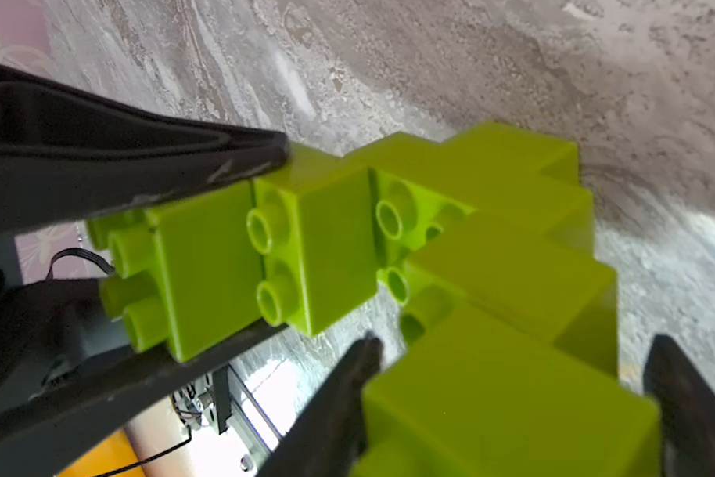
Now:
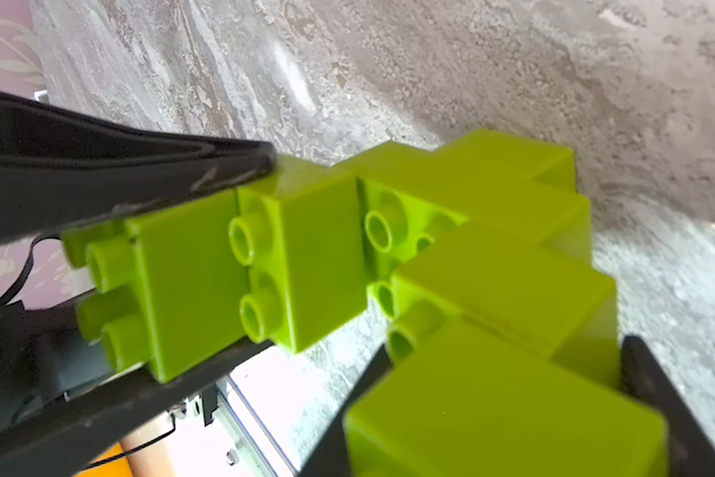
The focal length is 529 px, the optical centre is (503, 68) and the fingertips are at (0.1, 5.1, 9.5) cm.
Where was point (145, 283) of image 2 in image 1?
[164, 270]
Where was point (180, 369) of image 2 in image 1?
[197, 350]
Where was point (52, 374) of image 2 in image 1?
[78, 342]
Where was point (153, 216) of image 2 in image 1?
[172, 206]
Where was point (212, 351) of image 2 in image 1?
[228, 333]
